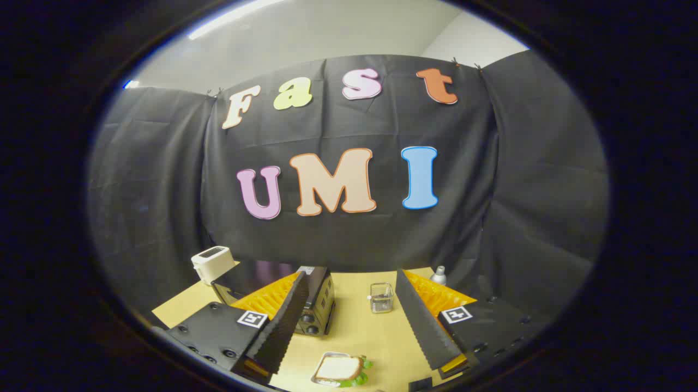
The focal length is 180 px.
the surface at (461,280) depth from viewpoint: 0.800 metres.
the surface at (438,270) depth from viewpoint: 0.472 metres.
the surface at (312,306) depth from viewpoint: 0.349 metres.
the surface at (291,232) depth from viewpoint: 0.830 metres.
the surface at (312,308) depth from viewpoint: 0.345 metres.
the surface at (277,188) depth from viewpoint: 0.795 metres.
